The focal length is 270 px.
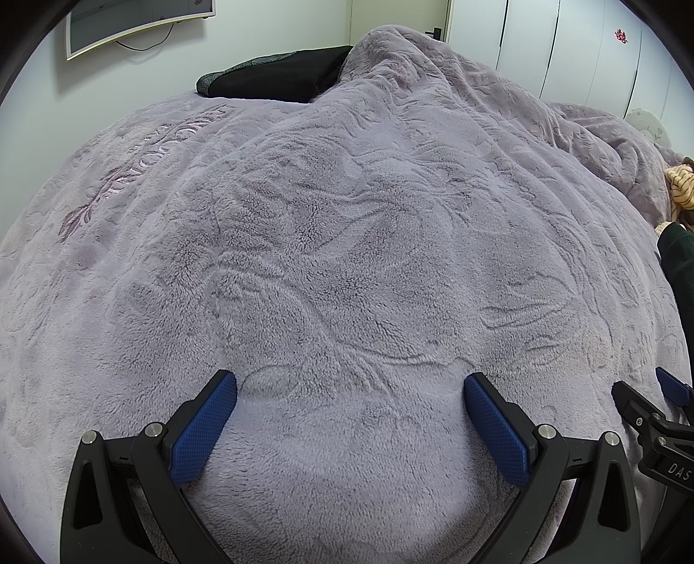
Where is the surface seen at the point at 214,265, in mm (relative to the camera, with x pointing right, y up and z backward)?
(-63, 14, -113)

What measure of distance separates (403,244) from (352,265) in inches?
1.14

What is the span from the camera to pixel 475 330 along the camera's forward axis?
0.11 m

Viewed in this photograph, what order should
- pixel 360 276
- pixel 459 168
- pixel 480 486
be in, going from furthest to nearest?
pixel 459 168, pixel 360 276, pixel 480 486

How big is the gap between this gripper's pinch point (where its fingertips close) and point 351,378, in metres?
0.03

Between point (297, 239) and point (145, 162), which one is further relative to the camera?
point (145, 162)

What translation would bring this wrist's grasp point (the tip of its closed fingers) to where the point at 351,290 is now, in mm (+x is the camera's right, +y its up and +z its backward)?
(2, 37, 13)

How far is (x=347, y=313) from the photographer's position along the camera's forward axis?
11.3 centimetres

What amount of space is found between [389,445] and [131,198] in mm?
261

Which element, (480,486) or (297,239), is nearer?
(480,486)

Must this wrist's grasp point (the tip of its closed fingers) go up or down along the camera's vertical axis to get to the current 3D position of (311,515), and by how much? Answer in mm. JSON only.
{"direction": "down", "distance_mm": 44}

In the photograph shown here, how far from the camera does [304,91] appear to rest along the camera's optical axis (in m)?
0.29

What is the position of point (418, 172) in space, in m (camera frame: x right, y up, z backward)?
(0.047, 0.082, -0.162)

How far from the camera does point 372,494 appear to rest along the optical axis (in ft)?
0.25

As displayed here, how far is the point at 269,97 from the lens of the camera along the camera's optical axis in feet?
0.99

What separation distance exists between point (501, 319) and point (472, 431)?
0.06 metres

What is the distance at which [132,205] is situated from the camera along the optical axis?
156 mm

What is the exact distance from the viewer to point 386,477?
80 mm

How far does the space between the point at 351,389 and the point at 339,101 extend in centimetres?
25.3

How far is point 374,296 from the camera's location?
0.12 metres

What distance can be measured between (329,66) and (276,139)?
0.29 meters

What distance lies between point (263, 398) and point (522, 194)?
0.696ft

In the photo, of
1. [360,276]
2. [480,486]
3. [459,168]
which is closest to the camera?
[480,486]

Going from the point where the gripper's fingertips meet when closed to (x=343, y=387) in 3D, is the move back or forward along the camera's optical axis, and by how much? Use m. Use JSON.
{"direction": "back", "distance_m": 0.030}

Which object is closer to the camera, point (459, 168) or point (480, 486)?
point (480, 486)

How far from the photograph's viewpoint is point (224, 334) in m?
0.11

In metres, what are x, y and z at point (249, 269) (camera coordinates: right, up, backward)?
(-0.045, 0.011, -0.115)
